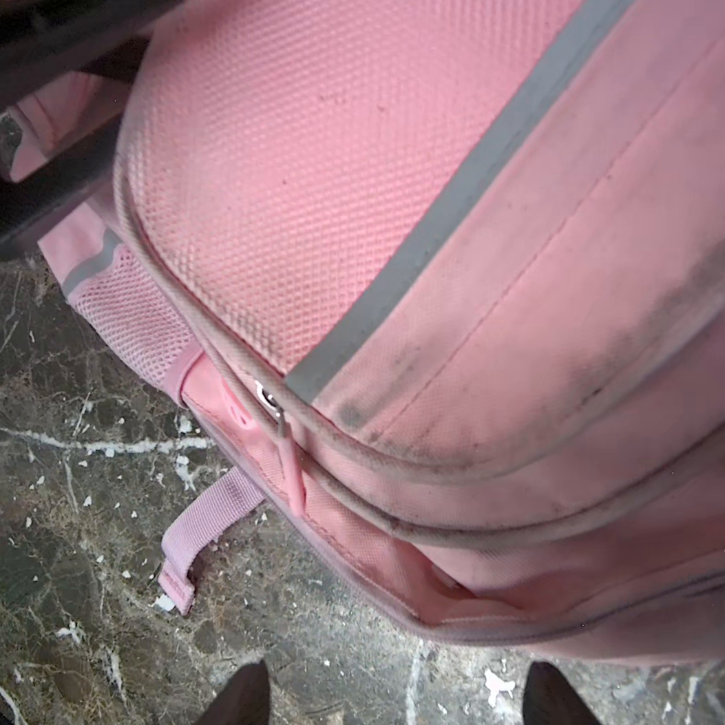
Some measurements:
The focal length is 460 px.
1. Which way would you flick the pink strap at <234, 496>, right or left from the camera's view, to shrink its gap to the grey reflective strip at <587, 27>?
right
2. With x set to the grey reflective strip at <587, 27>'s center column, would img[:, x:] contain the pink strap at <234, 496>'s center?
no
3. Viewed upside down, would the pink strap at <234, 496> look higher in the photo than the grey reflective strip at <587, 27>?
yes
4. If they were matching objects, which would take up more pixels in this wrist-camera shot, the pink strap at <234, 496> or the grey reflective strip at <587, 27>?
the grey reflective strip
